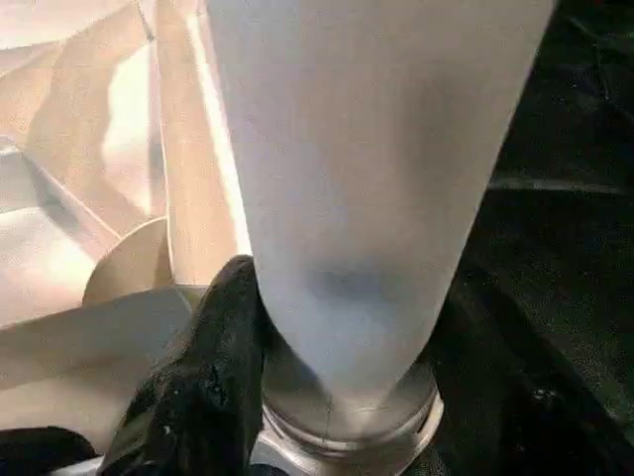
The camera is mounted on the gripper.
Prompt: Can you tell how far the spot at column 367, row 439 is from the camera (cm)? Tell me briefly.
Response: From the lens, the spot at column 367, row 439 is about 10.2 centimeters away.

